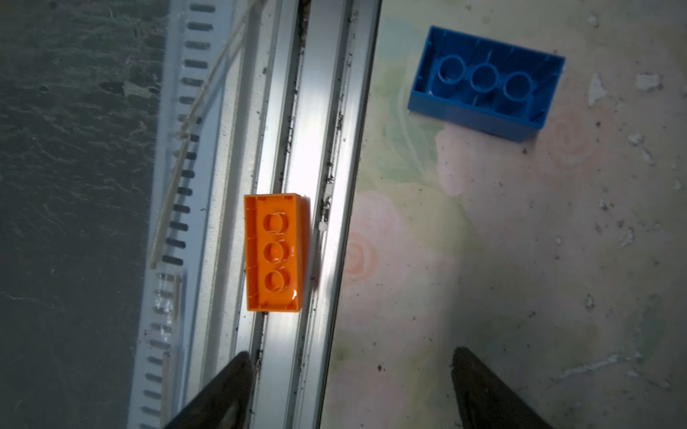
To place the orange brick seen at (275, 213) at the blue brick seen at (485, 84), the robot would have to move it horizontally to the right in the image.
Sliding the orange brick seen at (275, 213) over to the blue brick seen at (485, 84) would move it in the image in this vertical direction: up.
